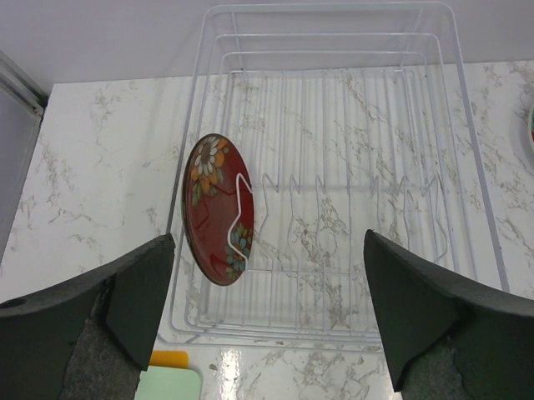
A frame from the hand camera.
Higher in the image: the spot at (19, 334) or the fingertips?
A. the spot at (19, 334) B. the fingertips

B

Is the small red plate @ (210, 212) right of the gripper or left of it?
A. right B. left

B

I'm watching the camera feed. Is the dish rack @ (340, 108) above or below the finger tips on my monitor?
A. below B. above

B

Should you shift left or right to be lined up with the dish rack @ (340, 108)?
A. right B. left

A

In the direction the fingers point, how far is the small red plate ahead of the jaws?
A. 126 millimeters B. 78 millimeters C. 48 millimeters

A

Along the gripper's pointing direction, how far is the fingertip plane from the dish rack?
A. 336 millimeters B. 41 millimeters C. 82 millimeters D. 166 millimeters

A

